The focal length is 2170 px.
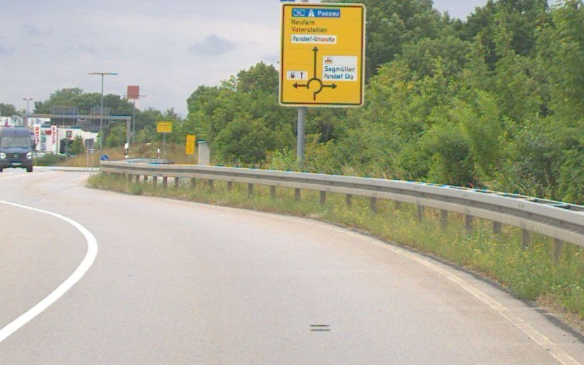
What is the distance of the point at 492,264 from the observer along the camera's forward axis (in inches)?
895

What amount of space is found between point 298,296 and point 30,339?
14.3 feet

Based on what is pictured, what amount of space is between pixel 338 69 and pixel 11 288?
3876cm

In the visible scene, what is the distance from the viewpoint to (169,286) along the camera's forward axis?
20.6 meters

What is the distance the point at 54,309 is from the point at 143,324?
147cm

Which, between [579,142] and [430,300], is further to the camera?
[579,142]

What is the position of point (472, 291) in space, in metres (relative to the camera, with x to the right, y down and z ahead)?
(1.67, 1.01, 20.08)

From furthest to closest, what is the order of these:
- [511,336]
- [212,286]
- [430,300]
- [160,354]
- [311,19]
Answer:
[311,19]
[212,286]
[430,300]
[511,336]
[160,354]

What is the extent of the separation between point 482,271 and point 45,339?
7912 millimetres

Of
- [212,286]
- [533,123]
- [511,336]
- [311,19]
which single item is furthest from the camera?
[311,19]

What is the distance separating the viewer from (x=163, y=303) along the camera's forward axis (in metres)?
18.8

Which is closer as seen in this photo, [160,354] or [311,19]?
[160,354]

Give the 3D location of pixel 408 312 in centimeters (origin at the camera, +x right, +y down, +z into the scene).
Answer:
(95, 106, 1783)

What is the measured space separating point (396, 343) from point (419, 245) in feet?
42.3

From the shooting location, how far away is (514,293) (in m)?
19.8

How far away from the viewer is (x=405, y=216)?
32.5 meters

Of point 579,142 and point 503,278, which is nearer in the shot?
point 503,278

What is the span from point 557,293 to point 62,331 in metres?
4.74

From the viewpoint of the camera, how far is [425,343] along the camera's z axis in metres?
15.1

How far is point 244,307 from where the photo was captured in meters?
18.2

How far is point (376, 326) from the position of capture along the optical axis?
653 inches

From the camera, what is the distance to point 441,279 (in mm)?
21551

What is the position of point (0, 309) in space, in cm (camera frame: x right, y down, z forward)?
(-242, 105, 1808)
